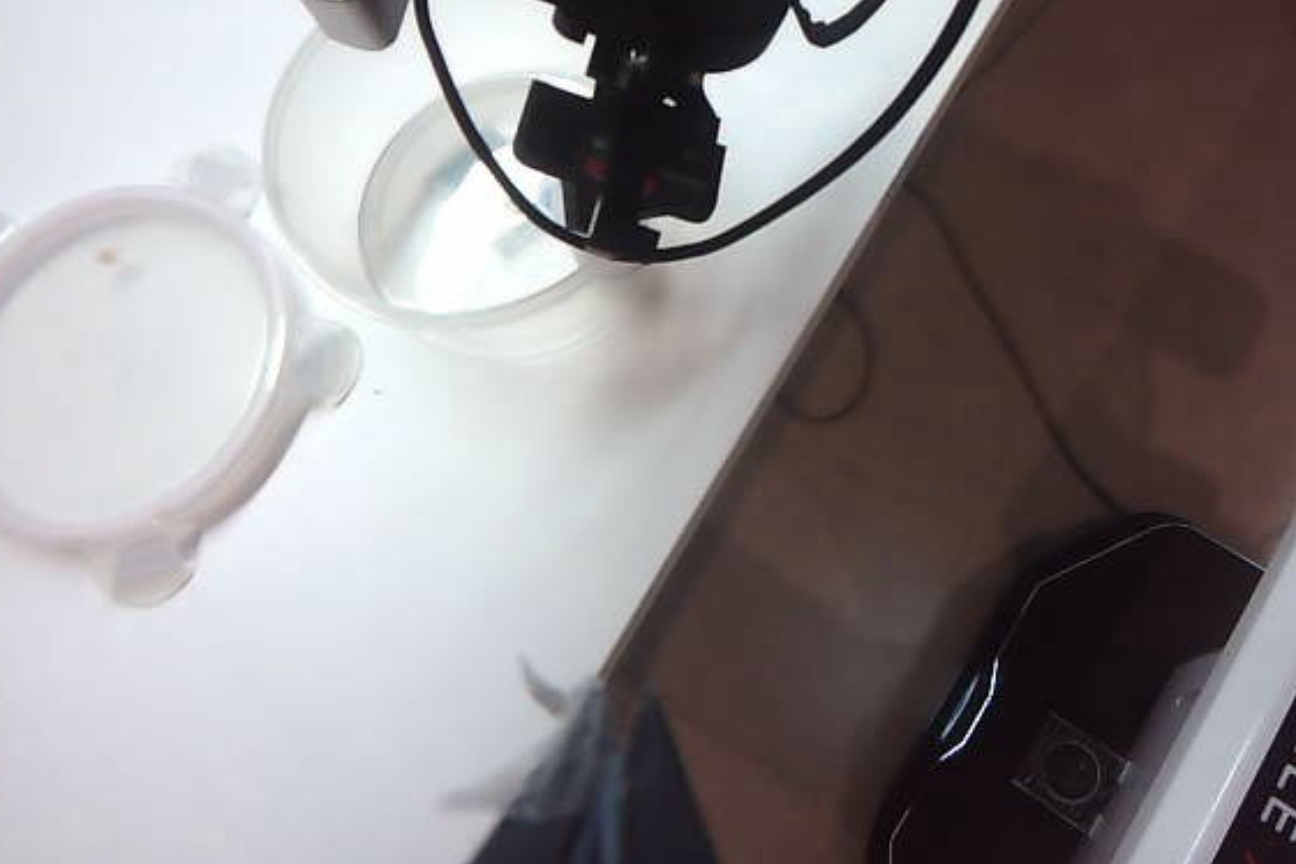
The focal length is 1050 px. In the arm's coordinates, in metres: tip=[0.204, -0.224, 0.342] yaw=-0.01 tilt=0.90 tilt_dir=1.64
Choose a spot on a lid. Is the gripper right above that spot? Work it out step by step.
Lid: pixel (121, 370)
Going straight down, the gripper lands at: (806, 743)
Offset right in the picture: about -0.280 m
Offset up in the picture: about 0.141 m
Picture right, in the arm's axes = (cos(yaw), sin(yaw)) = (cos(-0.01), sin(-0.01)) = (1.000, -0.010)
Picture up, in the arm's axes = (-sin(yaw), cos(yaw)) = (0.010, 1.000)
Move = offset right * picture right + offset up * picture up = -0.280 * (1.000, -0.010) + 0.141 * (0.010, 1.000) = (-0.279, 0.144) m
New position = tip + move = (0.204, -0.224) + (-0.279, 0.144) = (-0.075, -0.080) m
Length of the move = sqrt((-0.279)^2 + 0.144^2) = 0.314 m
Lined up (within 0.02 m)? 0.314 >= 0.02, so no
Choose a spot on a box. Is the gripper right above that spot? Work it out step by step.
Box: pixel (440, 234)
Going straight down, the gripper lands at: (806, 743)
Offset right in the picture: about -0.149 m
Offset up in the picture: about 0.205 m
Picture right, in the arm's axes = (cos(yaw), sin(yaw)) = (cos(-0.01), sin(-0.01)) = (1.000, -0.010)
Picture up, in the arm's axes = (-sin(yaw), cos(yaw)) = (0.010, 1.000)
Move = offset right * picture right + offset up * picture up = -0.149 * (1.000, -0.010) + 0.205 * (0.010, 1.000) = (-0.147, 0.206) m
New position = tip + move = (0.204, -0.224) + (-0.147, 0.206) = (0.057, -0.018) m
Length of the move = sqrt((-0.147)^2 + 0.206^2) = 0.253 m
Lined up (within 0.02 m)? 0.253 >= 0.02, so no
